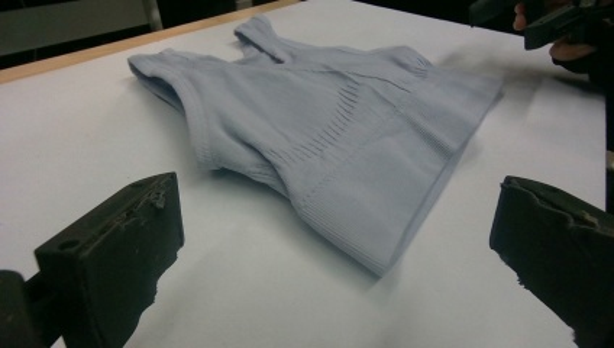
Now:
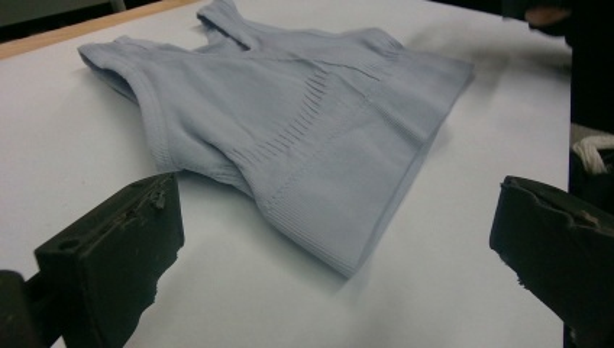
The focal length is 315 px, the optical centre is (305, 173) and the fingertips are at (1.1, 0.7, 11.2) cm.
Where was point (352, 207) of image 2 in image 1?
[383, 210]
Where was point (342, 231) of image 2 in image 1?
[374, 231]
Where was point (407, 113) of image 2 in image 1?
[437, 124]
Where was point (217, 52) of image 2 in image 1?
[254, 65]
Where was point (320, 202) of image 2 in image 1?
[353, 203]
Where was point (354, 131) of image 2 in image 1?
[385, 138]
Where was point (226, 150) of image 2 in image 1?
[264, 150]
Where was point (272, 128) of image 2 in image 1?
[307, 132]
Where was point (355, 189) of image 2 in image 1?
[386, 193]
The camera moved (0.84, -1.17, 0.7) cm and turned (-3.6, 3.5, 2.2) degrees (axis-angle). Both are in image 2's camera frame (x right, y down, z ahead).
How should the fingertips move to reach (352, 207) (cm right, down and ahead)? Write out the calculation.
Same point in image 1: (383, 210)
Lens distortion: small
With the camera's turn undone = (383, 210) rotated by (3.6, -3.5, -2.2) degrees = (363, 187)
Parallax in y = 187 - 207 = -20 px
Pixels from centre = 187 - 173 = 14 px
Depth = (focal length * move down - pixels from centre * move ahead) / parallax = (315 * (-1.17) - 14 * 0.7) / (-20) = (-368.55 - 9.8) / (-20) = -378.35 / (-20) = 18.9 cm
Right of the camera = (x - centre x) * depth / focal length = (352 - 305) * 18.9 / 315 = 2.8 cm
Down from the camera = (y - centre y) * depth / focal length = (207 - 173) * 18.9 / 315 = 2.0 cm
Offset = (right, down, depth) - fingertips = (2.8, 2.0, 18.9) - (1.1, 0.7, 11.2) = (1.7, 1.3, 7.7) cm
Would the fingertips close on that exact spot? no
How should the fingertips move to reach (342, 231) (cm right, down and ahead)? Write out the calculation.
Same point in image 1: (374, 231)
Lens distortion: small
With the camera's turn undone = (374, 231) rotated by (3.6, -3.5, -2.2) degrees = (355, 208)
Parallax in y = 208 - 231 = -23 px
Pixels from centre = 208 - 173 = 35 px
Depth = (focal length * move down - pixels from centre * move ahead) / parallax = (315 * (-1.17) - 35 * 0.7) / (-23) = (-368.55 - 24.5) / (-23) = -393.05 / (-23) = 17.1 cm
Right of the camera = (x - centre x) * depth / focal length = (342 - 305) * 17.1 / 315 = 2.0 cm
Down from the camera = (y - centre y) * depth / focal length = (231 - 173) * 17.1 / 315 = 3.1 cm
Offset = (right, down, depth) - fingertips = (2.0, 3.1, 17.1) - (1.1, 0.7, 11.2) = (0.9, 2.4, 5.9) cm
Would the fingertips close on that exact spot? no
